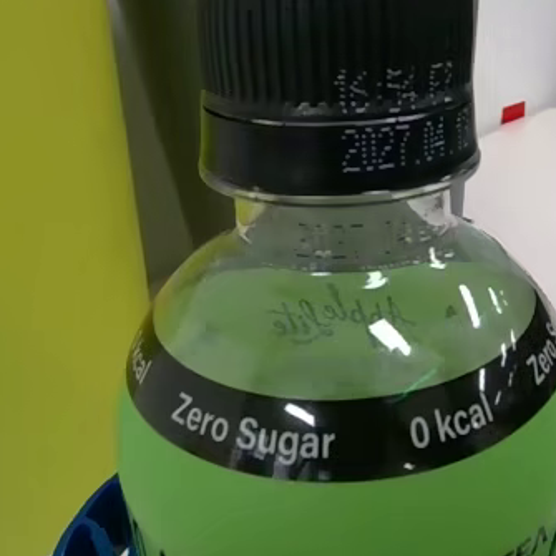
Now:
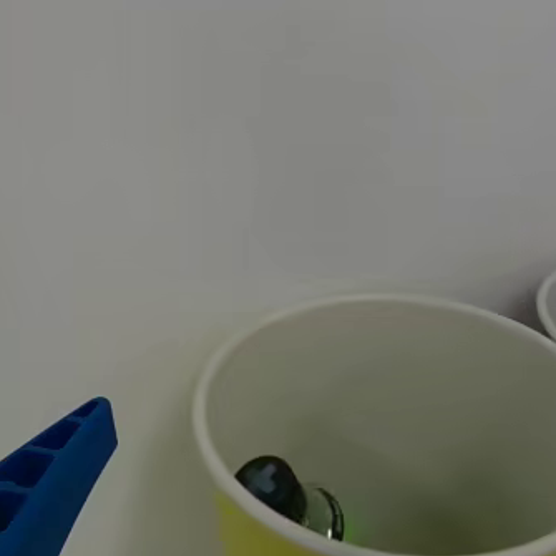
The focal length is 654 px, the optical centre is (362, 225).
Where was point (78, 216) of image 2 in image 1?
out of view
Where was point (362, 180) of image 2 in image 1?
out of view
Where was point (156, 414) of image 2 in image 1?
out of view
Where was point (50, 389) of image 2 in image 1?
out of view
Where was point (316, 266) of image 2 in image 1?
out of view
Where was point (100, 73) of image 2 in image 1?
out of view
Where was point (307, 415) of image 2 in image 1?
out of view
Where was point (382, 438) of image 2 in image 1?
out of view
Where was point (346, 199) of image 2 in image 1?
out of view
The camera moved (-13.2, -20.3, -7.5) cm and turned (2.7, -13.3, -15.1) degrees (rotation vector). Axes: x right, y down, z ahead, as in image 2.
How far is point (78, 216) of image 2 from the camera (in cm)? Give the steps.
Match in image 1: out of view, so can't triangulate
Depth ≈ 32.5 cm
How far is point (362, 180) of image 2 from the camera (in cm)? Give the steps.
Match in image 1: out of view, so can't triangulate
Depth ≈ 38.7 cm
